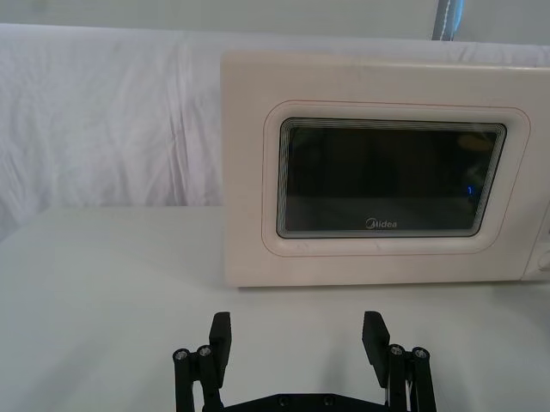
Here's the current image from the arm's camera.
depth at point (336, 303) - 38.1 centimetres
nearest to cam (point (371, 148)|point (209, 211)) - Point (371, 148)
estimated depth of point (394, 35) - 85.2 centimetres
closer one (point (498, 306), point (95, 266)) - Point (498, 306)
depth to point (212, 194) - 69.9 centimetres
